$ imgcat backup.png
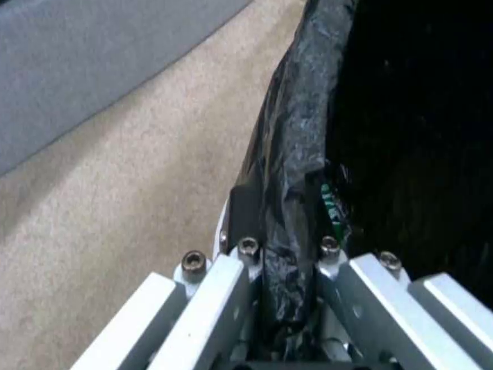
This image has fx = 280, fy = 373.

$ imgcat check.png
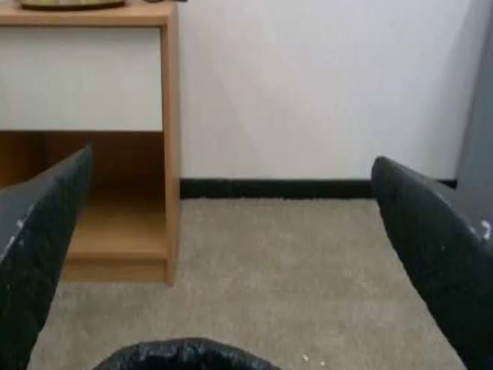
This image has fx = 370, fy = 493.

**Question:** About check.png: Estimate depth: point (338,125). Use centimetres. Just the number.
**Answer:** 108.0

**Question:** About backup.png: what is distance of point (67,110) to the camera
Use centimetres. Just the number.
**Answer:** 44.8

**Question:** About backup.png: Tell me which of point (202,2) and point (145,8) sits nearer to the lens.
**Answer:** point (145,8)

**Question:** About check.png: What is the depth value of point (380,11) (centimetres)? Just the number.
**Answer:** 99.5

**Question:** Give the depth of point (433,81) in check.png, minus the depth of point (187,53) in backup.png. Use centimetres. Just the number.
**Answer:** 49.6

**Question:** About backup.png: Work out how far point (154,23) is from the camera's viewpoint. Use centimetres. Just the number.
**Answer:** 48.1

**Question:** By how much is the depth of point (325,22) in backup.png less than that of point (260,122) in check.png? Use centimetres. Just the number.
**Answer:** 94.1

